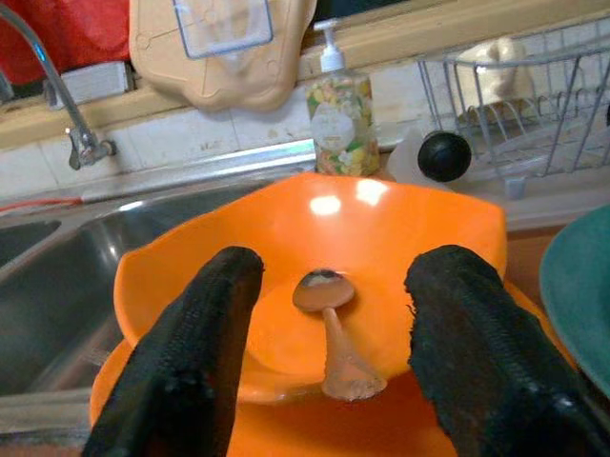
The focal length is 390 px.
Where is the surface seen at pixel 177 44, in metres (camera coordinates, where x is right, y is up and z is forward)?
(-0.186, 0.270, 0.566)

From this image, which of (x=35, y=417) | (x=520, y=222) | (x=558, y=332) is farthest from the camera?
(x=520, y=222)

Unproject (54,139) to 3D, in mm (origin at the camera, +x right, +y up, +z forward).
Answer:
(-445, 155, 684)

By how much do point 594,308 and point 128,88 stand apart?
698 mm

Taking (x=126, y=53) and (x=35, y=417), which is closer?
(x=35, y=417)

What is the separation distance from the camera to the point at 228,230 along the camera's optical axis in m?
0.268

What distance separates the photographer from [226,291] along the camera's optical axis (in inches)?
3.09

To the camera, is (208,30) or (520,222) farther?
(208,30)

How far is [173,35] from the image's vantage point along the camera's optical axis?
0.562 meters

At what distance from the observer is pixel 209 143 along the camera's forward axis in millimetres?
634

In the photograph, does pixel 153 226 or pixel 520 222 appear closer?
pixel 520 222

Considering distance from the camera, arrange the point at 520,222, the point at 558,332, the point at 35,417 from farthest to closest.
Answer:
the point at 520,222, the point at 35,417, the point at 558,332

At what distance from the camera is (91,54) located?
643 millimetres

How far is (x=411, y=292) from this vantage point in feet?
0.316

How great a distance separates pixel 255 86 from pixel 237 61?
42 millimetres

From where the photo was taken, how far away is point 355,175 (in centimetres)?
47.5

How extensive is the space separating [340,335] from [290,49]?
1.541 feet

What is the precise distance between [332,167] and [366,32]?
21.6 cm

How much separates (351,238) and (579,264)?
131 mm

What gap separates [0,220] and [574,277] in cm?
84.6

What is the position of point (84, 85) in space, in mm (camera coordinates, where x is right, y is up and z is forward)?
(-380, 245, 662)

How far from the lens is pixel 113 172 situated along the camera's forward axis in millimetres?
686

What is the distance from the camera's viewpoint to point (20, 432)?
22.0 cm
